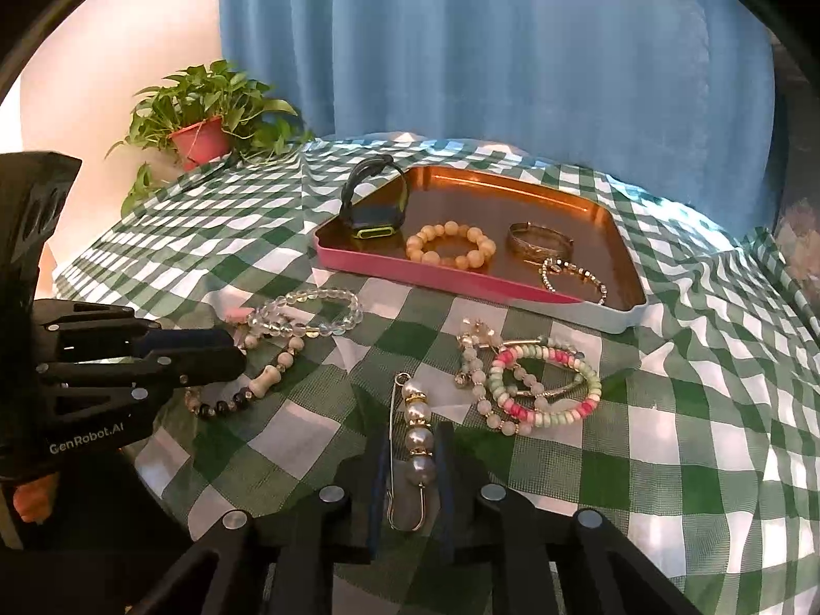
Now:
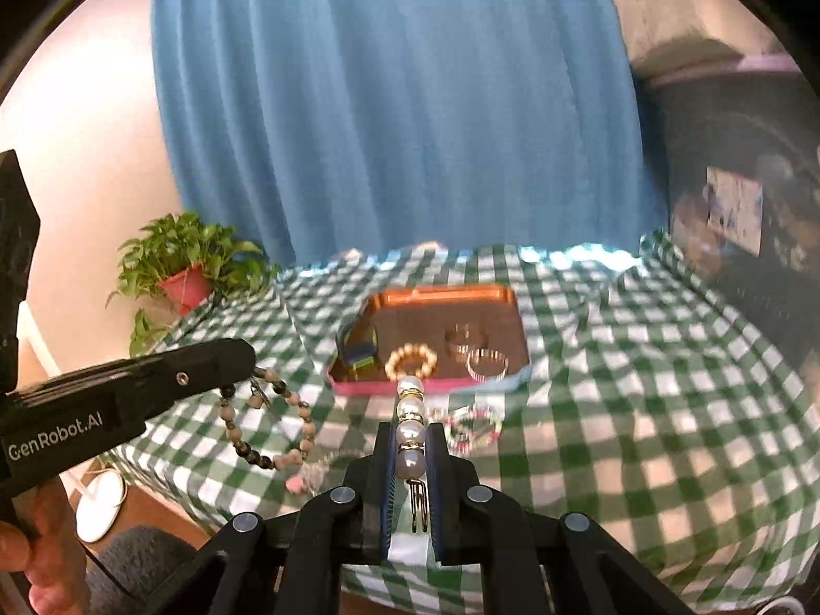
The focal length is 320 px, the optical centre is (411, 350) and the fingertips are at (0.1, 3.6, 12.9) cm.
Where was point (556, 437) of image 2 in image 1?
[677, 441]
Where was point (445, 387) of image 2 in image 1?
[502, 293]
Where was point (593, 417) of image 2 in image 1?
[723, 423]
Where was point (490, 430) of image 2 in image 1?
[576, 394]
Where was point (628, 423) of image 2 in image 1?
[760, 448]
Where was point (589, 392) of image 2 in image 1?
[715, 381]
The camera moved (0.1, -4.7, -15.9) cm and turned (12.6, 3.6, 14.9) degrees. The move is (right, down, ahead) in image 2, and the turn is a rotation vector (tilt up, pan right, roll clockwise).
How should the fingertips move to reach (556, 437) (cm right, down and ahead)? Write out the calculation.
Match in image 1: (677, 441)
Lens distortion: too large to triangulate
Estimated depth ~ 27.3 cm
Right of the camera ~ 13.8 cm
Down from the camera ~ 8.3 cm
From the fingertips = (right, down, depth) - fingertips = (13.8, 8.3, 27.3) - (0.1, 3.6, 12.9) = (13.7, 4.7, 14.4) cm
Would closing now pinch that exact spot? no
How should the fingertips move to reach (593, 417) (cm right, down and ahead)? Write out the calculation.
Match in image 1: (723, 423)
Lens distortion: too large to triangulate
Estimated depth ~ 27.5 cm
Right of the camera ~ 18.1 cm
Down from the camera ~ 6.7 cm
From the fingertips = (right, down, depth) - fingertips = (18.1, 6.7, 27.5) - (0.1, 3.6, 12.9) = (18.0, 3.1, 14.6) cm
Would closing now pinch that exact spot? no
